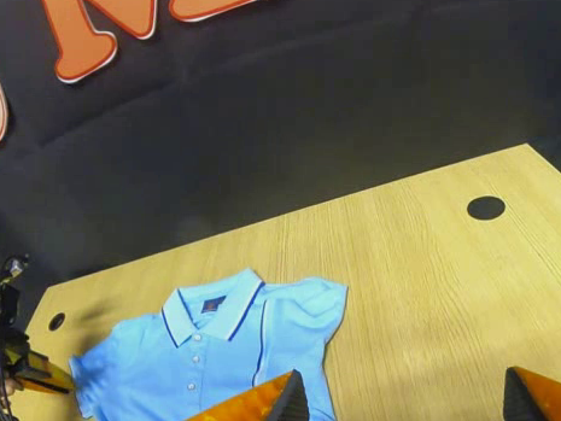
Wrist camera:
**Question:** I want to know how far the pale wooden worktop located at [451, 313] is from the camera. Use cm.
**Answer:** Maybe 33.8 cm.

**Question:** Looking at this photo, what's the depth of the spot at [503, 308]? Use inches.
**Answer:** 12.3 in or so.

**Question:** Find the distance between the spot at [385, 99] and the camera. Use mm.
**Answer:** Roughly 487 mm.

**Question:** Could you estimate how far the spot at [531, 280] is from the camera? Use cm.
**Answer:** About 32.1 cm.

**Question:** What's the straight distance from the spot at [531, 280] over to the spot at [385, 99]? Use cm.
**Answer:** My estimate is 32.1 cm.

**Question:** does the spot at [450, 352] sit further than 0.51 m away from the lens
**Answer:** no

